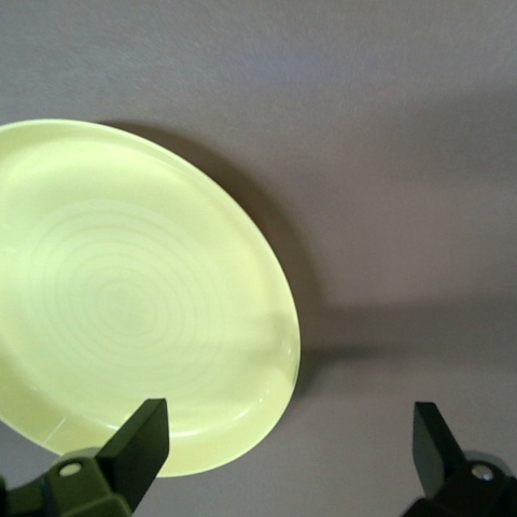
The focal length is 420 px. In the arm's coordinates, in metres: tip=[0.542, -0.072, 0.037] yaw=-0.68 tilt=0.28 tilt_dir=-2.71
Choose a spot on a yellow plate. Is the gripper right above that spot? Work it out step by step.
Yellow plate: at (126, 301)
Going straight down, the gripper lands at: (310, 352)
Error right in the picture ≈ -0.090 m
Error up in the picture ≈ 0.025 m
Picture right, in the arm's axes = (cos(yaw), sin(yaw)) = (cos(-0.68), sin(-0.68)) = (0.778, -0.629)
Picture up, in the arm's axes = (-sin(yaw), cos(yaw)) = (0.629, 0.778)
Move = error right × picture right + error up × picture up = -0.090 × (0.778, -0.629) + 0.025 × (0.629, 0.778) = (-0.054, 0.076) m
Goal = tip + move = (0.542, -0.072) + (-0.054, 0.076) = (0.488, 0.004) m
Length of the move = √((-0.054)² + 0.076²) = 0.093 m
Lined up (within 0.02 m)? 0.093 ≥ 0.02, so no
